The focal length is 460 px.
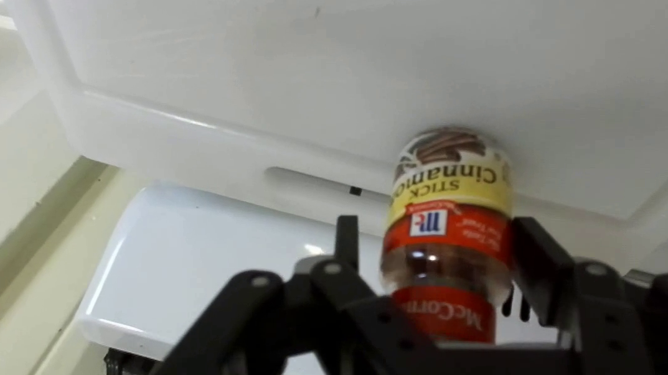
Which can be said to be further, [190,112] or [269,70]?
[190,112]

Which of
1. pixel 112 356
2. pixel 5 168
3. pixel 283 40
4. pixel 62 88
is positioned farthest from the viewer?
pixel 5 168

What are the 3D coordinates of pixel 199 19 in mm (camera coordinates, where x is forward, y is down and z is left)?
(164, -59, 47)

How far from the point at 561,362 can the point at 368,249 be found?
0.18m

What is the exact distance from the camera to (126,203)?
1.292 feet

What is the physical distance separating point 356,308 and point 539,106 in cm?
10.3

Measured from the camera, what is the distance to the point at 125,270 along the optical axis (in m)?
0.27

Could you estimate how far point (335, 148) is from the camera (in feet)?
0.64

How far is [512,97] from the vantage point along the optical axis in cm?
15.6

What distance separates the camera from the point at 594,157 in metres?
0.17

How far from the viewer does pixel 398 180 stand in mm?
169

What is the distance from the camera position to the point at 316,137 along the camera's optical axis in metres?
0.19

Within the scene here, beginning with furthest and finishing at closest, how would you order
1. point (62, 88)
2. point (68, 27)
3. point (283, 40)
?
point (62, 88), point (68, 27), point (283, 40)

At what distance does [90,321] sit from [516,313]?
246 mm

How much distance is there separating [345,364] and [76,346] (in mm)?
279

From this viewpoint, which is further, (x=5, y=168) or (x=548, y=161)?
(x=5, y=168)

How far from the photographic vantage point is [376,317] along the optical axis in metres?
0.10

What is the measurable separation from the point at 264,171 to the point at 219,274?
85mm

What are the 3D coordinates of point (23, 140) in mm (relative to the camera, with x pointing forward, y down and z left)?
(411, -41, 272)

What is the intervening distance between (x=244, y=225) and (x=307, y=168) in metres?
0.09

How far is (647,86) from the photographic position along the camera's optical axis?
14.2 cm

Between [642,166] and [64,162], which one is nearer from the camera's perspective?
[642,166]

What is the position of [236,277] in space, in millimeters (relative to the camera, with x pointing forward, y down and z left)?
(118, 23, 25)
